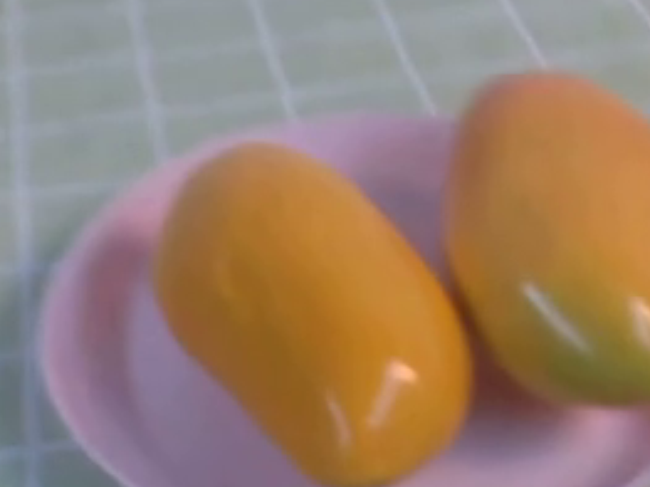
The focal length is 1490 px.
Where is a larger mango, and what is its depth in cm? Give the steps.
Pixel: (292, 287)
Edges: (230, 393), (399, 233)
Span in the image = sqrt((399 - 230)^2 + (393 - 233)^2) = 233 px
Actual span: about 6.0 cm
Distance = focal length * actual span / span in the image = 1490 * 6.0 / 233 = 38.4 cm
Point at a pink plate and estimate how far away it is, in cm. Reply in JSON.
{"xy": [532, 473], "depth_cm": 38.3}
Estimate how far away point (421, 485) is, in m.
0.38
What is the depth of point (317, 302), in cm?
36.3
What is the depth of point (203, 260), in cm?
38.6
